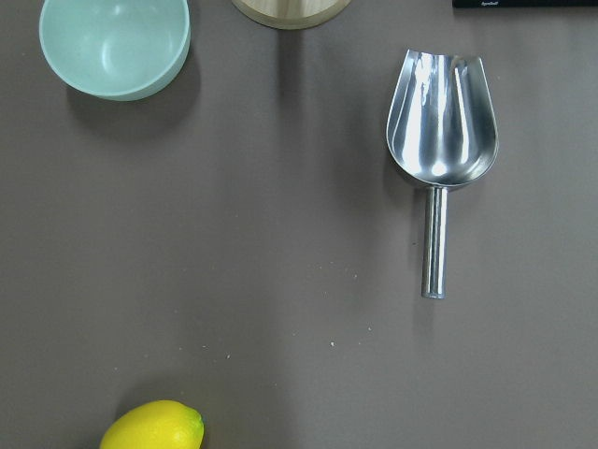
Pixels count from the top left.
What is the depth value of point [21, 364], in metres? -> 0.408 m
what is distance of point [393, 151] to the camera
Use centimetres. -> 38.4 cm
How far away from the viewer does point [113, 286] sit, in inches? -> 16.2 in
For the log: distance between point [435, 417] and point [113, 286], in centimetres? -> 32.3 cm
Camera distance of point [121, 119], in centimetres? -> 43.0 cm
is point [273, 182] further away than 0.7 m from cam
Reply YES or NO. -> NO
